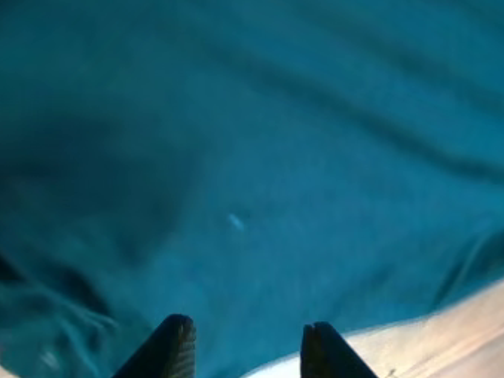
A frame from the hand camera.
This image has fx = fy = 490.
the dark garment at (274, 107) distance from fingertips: 4.0 inches
